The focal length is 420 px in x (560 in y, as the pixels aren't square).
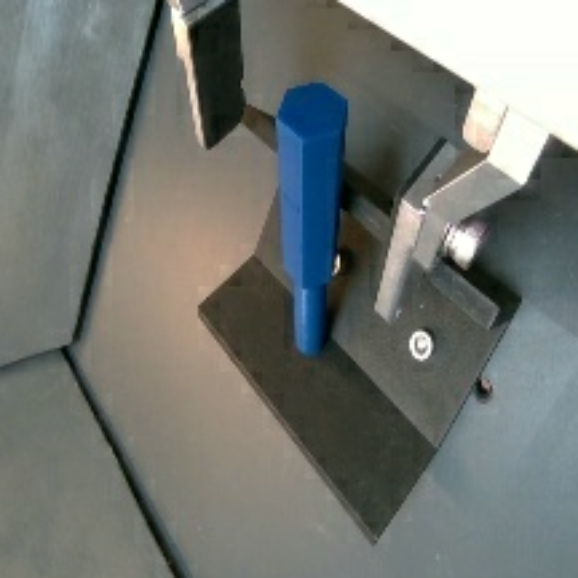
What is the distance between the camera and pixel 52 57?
0.289 metres

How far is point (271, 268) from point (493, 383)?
0.115 m

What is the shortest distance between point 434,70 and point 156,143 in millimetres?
195

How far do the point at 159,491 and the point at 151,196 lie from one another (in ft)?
0.530

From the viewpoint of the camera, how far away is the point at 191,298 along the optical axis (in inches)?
10.93

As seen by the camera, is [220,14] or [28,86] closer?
[220,14]

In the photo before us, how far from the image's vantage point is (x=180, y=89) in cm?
27.9

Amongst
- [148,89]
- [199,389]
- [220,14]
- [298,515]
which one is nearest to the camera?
[220,14]

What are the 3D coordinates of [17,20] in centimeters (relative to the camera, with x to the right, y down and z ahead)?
(-18.9, -14.1, 28.1)

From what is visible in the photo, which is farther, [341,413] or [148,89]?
[148,89]

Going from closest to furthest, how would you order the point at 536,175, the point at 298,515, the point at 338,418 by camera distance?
the point at 536,175, the point at 338,418, the point at 298,515

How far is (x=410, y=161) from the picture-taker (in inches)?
7.46

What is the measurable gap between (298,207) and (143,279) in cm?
20.3

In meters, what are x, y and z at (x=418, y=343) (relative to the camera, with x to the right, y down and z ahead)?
(0.055, 0.017, 0.179)

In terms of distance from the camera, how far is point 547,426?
0.162m

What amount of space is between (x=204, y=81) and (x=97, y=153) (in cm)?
20.0

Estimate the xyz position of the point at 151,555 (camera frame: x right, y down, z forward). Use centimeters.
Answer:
(-9.7, 14.1, 29.0)

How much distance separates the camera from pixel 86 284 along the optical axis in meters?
0.355

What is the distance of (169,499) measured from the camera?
0.295 meters

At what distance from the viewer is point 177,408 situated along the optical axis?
0.288m

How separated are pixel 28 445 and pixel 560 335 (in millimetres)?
372

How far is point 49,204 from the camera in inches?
12.63
